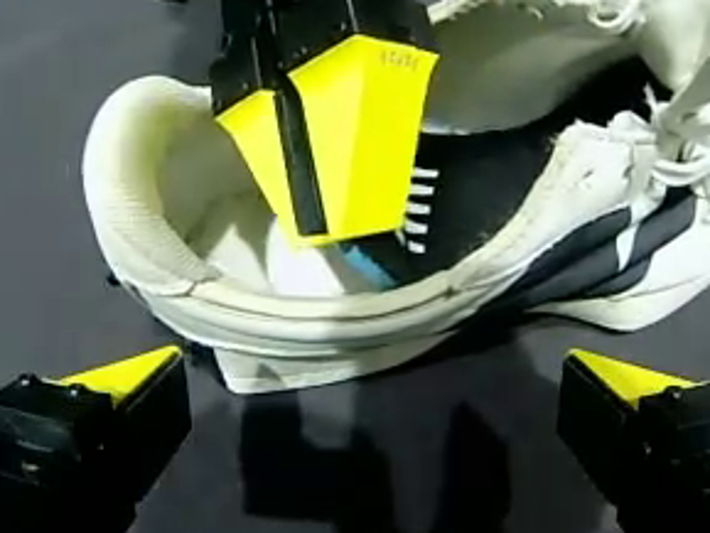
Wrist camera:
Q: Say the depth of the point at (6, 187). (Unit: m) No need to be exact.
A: 0.23 m
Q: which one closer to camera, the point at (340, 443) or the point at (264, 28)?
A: the point at (264, 28)
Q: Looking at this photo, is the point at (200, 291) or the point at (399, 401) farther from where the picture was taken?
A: the point at (399, 401)
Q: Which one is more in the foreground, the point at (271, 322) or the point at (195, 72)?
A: the point at (271, 322)
